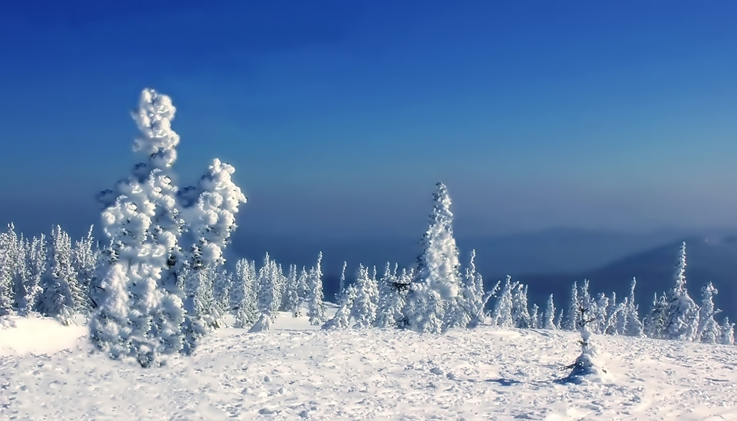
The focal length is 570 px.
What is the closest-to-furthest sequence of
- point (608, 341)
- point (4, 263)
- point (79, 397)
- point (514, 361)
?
point (79, 397), point (514, 361), point (608, 341), point (4, 263)

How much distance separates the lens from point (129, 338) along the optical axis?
2206 cm

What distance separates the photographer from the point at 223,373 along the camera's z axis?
2150 centimetres

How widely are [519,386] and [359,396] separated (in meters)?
6.99

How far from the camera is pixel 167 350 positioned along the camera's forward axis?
23.1 meters

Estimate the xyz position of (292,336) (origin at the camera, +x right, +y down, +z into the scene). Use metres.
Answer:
(-4.11, 6.77, 30.81)

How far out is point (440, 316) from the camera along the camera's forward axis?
40094 mm

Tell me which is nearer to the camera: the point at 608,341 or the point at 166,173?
the point at 166,173

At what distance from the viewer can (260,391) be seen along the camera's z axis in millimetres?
19703

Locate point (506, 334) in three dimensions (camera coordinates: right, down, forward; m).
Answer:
(8.90, 7.93, 36.84)

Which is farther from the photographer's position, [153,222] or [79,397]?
[153,222]

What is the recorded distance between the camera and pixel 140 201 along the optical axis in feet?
71.3

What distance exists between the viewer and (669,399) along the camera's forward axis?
22.0 meters

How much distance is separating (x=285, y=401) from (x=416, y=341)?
13877 mm

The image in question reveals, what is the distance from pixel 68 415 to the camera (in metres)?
15.9

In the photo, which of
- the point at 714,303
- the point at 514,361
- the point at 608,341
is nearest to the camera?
the point at 514,361

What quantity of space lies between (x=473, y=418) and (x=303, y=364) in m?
8.45

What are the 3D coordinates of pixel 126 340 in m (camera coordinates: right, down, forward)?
(-9.29, 4.98, 22.05)

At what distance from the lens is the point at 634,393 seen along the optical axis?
2233 centimetres

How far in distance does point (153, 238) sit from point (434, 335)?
1869 cm

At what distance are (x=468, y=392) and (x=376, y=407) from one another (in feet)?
14.3

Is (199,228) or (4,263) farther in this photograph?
(4,263)

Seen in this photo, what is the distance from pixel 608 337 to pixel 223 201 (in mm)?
28591
